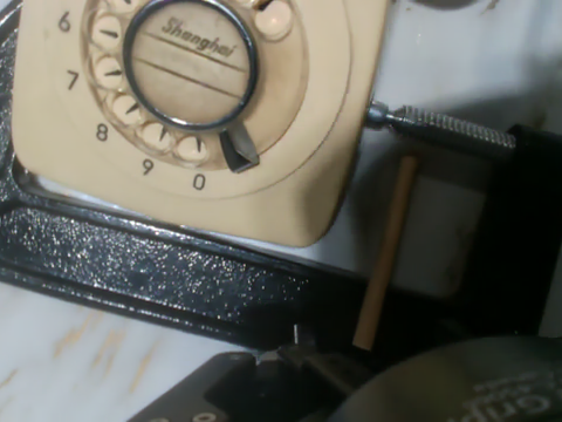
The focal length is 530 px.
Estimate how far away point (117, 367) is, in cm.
25.6
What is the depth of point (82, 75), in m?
0.192
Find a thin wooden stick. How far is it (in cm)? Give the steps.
Pixel: (371, 311)
Edge pixels: (361, 347), (412, 156)
Span in pixels = sqrt((412 - 361)^2 + (347 - 156)^2) = 198 px
Physical span ≈ 9.6 cm
Depth = focal length * physical span / span in pixels = 530 * 9.6 / 198 = 25.7 cm
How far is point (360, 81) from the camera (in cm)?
19.2
